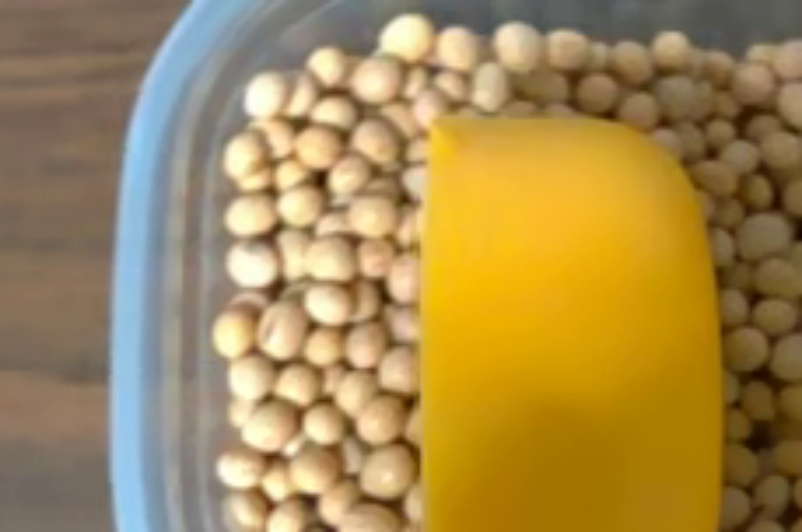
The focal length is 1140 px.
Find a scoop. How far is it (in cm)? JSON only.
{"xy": [569, 379], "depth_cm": 10.9}
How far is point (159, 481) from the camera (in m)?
0.14
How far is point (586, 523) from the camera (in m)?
0.11
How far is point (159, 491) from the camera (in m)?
0.14
